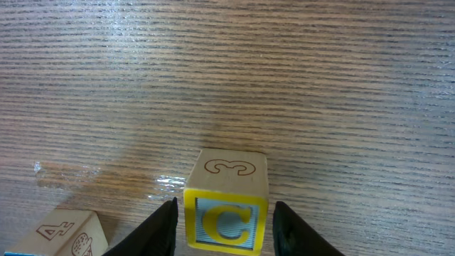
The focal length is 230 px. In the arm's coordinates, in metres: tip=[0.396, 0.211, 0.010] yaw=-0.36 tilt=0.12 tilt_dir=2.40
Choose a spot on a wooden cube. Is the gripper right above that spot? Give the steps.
Wooden cube: at (226, 188)
Where the gripper would land: (224, 212)
Gap right in the image ≈ 0.001 m
Gap up in the image ≈ 0.017 m
Image right, in the arm's axes = (cos(yaw), sin(yaw)) = (cos(-0.36), sin(-0.36)) = (0.936, -0.352)
Image up, in the arm's axes = (-sin(yaw), cos(yaw)) = (0.352, 0.936)
Move = gap right × image right + gap up × image up = 0.001 × (0.936, -0.352) + 0.017 × (0.352, 0.936) = (0.007, 0.016) m
Goal = tip + move = (0.396, 0.211) + (0.007, 0.016) = (0.403, 0.227) m
Distance to move = √(0.007² + 0.016²) = 0.017 m
Lined up (within 0.02 m)? 0.017 < 0.02, so yes
